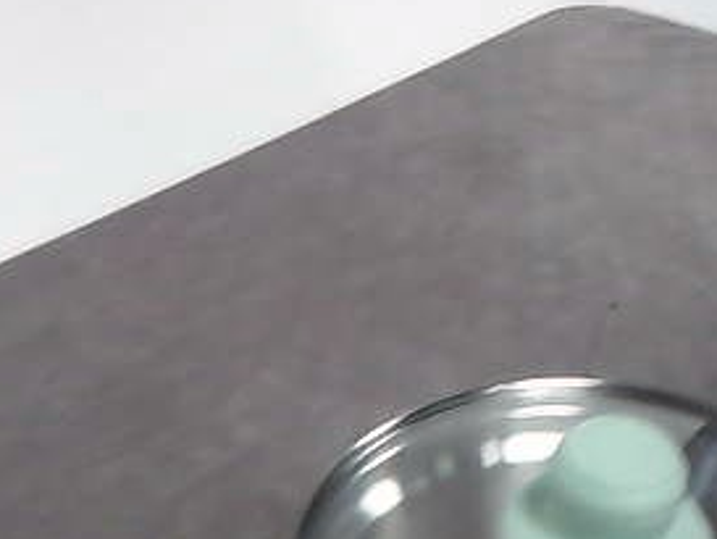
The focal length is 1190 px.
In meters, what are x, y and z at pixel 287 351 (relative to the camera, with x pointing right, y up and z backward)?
(-0.037, -0.043, -0.625)

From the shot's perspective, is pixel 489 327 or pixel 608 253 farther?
pixel 608 253

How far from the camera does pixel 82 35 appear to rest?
689 millimetres

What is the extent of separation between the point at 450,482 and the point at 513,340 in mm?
295

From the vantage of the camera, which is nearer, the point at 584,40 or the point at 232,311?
the point at 232,311

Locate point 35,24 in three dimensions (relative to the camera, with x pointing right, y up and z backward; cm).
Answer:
(-17.7, 13.3, -66.4)

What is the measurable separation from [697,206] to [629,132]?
0.345 feet

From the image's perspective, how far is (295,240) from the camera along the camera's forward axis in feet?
2.362

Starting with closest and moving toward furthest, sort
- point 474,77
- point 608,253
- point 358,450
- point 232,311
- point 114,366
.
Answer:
point 358,450
point 114,366
point 232,311
point 608,253
point 474,77

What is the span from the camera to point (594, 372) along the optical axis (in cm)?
60.7

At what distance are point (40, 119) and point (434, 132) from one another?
279 mm

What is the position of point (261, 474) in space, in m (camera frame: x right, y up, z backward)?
(-0.045, -0.095, -0.543)

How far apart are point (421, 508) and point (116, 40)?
17.75 inches

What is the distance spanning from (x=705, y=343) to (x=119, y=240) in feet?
1.129

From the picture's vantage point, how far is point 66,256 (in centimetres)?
70.8

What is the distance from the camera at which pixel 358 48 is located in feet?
2.841

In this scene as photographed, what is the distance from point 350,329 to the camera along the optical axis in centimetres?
64.1

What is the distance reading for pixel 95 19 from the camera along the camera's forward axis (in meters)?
0.691

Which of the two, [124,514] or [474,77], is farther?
[474,77]

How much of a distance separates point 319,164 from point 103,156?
147 millimetres

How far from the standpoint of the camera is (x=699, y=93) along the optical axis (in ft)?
2.904

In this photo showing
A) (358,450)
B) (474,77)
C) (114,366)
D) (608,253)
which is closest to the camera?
(358,450)

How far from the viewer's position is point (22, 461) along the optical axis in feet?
1.813
